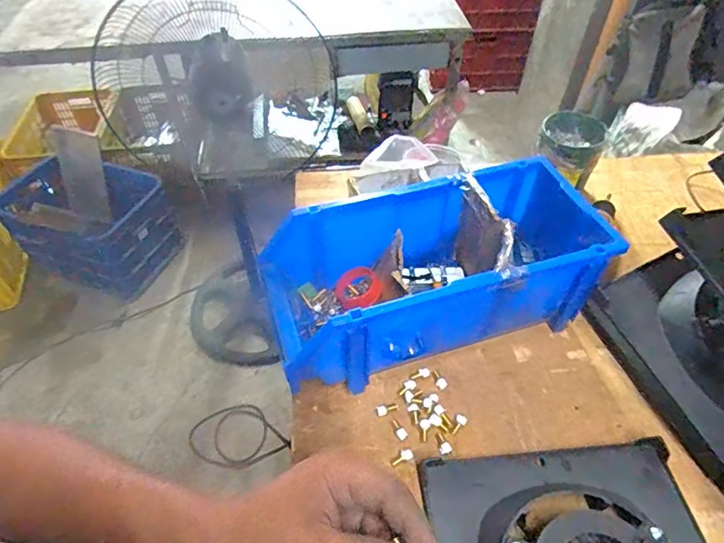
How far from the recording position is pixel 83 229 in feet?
5.386

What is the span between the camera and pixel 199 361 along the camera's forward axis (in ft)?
5.162

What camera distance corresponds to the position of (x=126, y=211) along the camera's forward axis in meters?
1.657

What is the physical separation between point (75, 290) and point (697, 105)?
2.129 m

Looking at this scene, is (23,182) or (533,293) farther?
(23,182)

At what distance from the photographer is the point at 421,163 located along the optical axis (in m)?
0.838

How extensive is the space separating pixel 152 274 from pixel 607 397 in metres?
1.644

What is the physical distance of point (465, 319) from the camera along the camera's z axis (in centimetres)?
64.3

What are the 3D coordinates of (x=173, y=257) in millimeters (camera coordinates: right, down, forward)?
(-736, -55, 1843)

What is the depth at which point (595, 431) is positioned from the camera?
0.609 metres

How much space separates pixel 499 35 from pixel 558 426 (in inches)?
92.22

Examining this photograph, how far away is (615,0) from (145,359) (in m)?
1.994

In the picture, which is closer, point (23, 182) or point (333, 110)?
point (23, 182)

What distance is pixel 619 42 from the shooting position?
130.8cm

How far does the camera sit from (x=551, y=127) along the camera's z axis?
900mm

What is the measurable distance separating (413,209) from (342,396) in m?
0.286

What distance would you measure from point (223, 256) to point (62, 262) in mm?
560

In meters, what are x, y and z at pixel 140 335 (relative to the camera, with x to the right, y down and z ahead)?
(-0.765, 0.220, 1.627)

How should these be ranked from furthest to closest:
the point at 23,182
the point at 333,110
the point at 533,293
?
the point at 333,110
the point at 23,182
the point at 533,293

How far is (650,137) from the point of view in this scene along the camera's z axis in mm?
1180

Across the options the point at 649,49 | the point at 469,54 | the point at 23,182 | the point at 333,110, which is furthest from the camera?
the point at 469,54

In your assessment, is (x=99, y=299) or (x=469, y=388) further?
(x=99, y=299)

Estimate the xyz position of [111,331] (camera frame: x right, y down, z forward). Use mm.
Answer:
(-882, 212, 1660)
